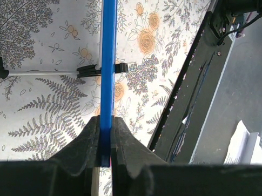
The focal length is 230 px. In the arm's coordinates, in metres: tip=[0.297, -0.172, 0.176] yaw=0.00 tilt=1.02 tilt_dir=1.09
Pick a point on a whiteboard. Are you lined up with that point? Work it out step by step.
Whiteboard: at (109, 42)
Where the gripper would land if lowered straight down: (26, 106)
Error right in the image ≈ -0.020 m (measured parallel to the ground, though from here the point appears right of the landing spot)
Error up in the image ≈ 0.044 m
Image right, in the arm's axes = (cos(yaw), sin(yaw)) = (cos(0.00), sin(0.00)) = (1.000, 0.000)
Image up, in the arm's axes = (-sin(yaw), cos(yaw)) = (0.000, 1.000)
Move = error right · image right + error up · image up = -0.020 · (1.000, 0.000) + 0.044 · (0.000, 1.000) = (-0.020, 0.044) m
Target = tip + move = (0.297, -0.172) + (-0.020, 0.044) = (0.277, -0.128) m
Distance to move = √((-0.020)² + 0.044²) = 0.048 m
Lined up (within 0.02 m)? 0.048 ≥ 0.02, so no
